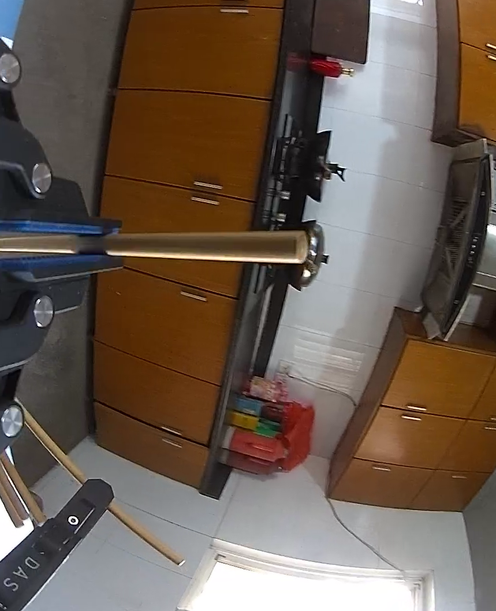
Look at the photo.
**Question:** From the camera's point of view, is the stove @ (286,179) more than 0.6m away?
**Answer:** yes

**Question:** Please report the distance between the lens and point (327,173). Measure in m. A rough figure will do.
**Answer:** 1.3

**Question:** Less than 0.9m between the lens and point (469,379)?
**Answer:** no

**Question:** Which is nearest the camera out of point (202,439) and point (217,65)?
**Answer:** point (217,65)

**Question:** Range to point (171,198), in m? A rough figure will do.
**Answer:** 1.3

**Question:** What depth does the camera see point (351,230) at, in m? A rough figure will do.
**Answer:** 1.8

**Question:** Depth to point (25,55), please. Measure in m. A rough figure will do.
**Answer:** 0.8

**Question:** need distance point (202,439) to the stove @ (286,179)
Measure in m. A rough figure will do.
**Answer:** 1.3

